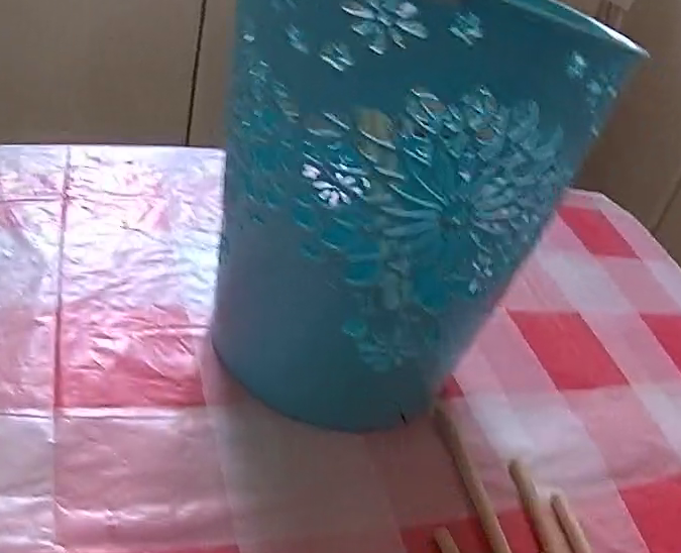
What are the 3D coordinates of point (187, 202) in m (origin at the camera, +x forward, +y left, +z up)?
(0.324, 0.080, 0.041)

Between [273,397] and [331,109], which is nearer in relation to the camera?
[331,109]

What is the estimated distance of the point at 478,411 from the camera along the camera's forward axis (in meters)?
0.26

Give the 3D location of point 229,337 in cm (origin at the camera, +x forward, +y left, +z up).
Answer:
(22.5, 4.1, -2.2)

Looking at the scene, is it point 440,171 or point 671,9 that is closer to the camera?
point 440,171

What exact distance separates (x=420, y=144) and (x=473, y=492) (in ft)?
0.42

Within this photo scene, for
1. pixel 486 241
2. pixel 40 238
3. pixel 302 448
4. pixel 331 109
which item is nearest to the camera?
pixel 331 109

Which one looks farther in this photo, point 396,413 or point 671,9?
point 671,9

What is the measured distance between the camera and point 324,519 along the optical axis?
19.1cm

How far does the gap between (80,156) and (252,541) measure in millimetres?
255

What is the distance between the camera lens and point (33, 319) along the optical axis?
225 millimetres

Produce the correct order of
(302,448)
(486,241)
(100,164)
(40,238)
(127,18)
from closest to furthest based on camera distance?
1. (486,241)
2. (302,448)
3. (40,238)
4. (100,164)
5. (127,18)

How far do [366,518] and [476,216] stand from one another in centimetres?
10.4

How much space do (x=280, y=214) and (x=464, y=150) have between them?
5.7 centimetres

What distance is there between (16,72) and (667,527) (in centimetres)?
106.7

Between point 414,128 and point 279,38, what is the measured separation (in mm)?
41

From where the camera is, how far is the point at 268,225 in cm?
18.4

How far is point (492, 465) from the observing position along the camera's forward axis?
0.23 m

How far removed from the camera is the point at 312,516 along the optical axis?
19.0 centimetres

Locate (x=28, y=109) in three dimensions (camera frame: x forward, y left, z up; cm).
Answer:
(96.5, 52.3, 31.4)

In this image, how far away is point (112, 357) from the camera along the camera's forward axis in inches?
8.70

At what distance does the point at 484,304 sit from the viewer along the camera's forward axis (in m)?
0.20

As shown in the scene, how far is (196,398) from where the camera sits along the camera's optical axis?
0.22 metres
